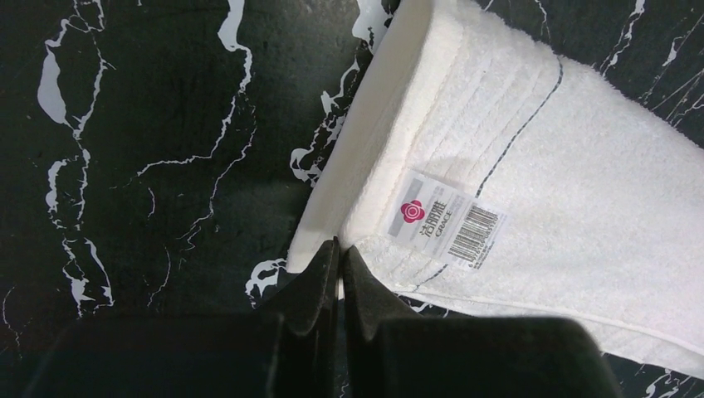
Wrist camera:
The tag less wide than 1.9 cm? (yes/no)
no
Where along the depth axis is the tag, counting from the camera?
19.6 cm
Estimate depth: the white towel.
16.6 cm
